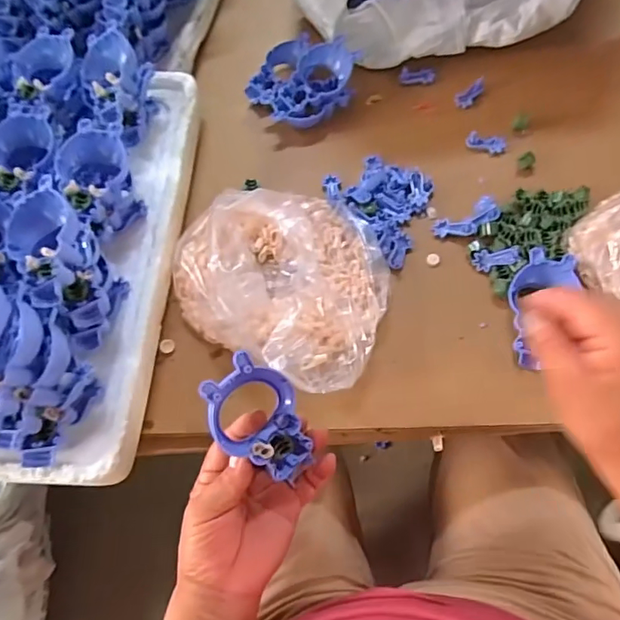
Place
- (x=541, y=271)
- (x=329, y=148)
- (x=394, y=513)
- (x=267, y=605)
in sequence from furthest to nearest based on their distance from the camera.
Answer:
(x=394, y=513), (x=329, y=148), (x=541, y=271), (x=267, y=605)

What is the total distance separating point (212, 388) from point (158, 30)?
471 mm

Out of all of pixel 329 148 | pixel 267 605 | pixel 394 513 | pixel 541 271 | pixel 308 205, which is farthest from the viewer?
pixel 394 513

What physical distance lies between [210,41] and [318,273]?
38.2 centimetres

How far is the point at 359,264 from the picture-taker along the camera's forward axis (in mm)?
476

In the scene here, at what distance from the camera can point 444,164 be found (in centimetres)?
54.3

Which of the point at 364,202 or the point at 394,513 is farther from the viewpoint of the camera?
the point at 394,513

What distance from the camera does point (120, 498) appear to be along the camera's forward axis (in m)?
0.83

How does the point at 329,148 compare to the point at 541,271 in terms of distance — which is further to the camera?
the point at 329,148

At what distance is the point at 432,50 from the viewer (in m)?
0.58

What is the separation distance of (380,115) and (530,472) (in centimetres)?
41.1

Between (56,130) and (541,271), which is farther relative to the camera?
(56,130)

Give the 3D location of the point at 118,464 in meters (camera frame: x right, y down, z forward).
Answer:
(-0.149, 0.121, 0.396)

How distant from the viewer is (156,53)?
60.3 centimetres

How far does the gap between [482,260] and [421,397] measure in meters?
0.15

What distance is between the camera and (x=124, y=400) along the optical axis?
0.41 meters

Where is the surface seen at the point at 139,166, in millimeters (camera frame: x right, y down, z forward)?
(-170, -144, 527)

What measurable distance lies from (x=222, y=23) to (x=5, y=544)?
717 mm

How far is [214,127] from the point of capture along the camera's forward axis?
0.57 metres

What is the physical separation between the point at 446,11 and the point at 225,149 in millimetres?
283

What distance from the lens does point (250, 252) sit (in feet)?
1.64

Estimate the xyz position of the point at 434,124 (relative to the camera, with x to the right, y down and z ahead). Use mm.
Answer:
(140, -206, 567)

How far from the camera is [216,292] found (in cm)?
41.5
